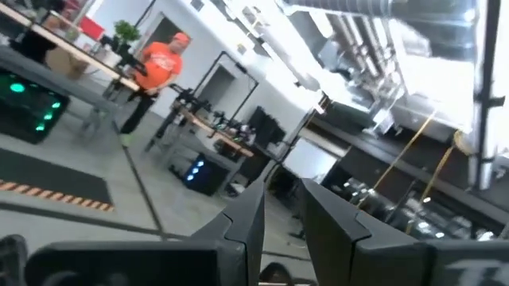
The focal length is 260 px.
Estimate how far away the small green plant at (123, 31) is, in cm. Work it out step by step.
True span ≈ 18.1 cm
Edges: (116, 34), (134, 28)
Span in pixels = √((134 - 116)² + (34 - 28)²) = 19 px
Distance from the camera = focal length · true span / span in pixels = 260 · 18.1 / 19 = 247.7 cm
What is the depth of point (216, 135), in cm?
366.6
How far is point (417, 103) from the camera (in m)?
4.23
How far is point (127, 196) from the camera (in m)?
2.45
